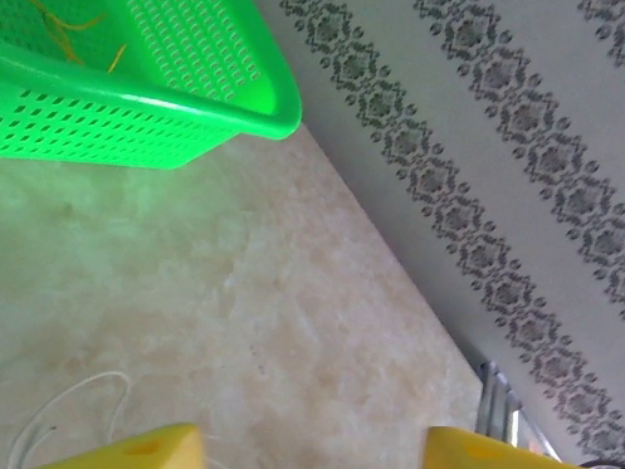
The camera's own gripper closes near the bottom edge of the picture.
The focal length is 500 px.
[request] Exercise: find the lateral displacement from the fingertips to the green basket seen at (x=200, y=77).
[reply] left by 85 mm
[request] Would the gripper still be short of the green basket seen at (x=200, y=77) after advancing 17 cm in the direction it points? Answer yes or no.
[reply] yes
